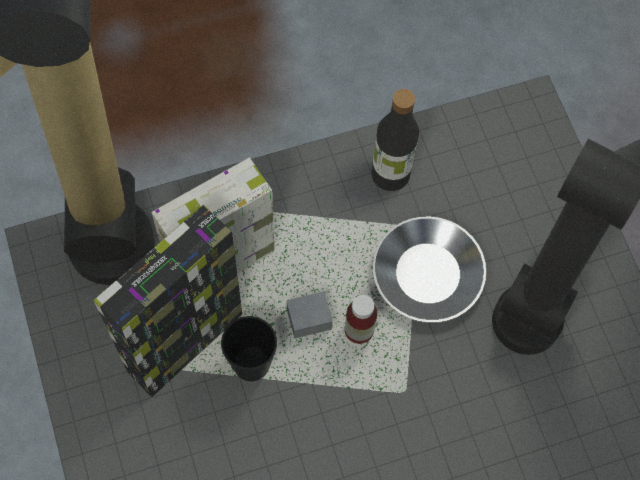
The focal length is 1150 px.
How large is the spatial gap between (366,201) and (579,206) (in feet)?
1.574

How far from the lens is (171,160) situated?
265.8 centimetres

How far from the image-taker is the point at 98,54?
2.764 metres

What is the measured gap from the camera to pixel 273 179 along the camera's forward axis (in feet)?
5.782

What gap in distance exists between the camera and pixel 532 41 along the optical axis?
2803mm

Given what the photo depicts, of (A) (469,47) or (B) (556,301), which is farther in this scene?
(A) (469,47)

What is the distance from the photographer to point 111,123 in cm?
269.2

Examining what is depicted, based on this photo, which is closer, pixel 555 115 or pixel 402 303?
pixel 402 303

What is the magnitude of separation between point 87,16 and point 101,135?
267mm

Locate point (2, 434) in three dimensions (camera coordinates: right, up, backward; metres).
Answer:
(-0.663, -0.406, -2.404)

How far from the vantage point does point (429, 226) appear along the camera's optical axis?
67.65 inches

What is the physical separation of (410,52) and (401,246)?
3.840ft

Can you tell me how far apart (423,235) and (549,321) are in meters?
0.253

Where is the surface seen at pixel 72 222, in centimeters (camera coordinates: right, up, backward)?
(-33.7, 2.4, -156.4)

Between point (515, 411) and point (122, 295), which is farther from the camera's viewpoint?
point (515, 411)

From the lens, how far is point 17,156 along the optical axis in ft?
8.708

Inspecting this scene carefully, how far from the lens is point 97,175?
142.5cm
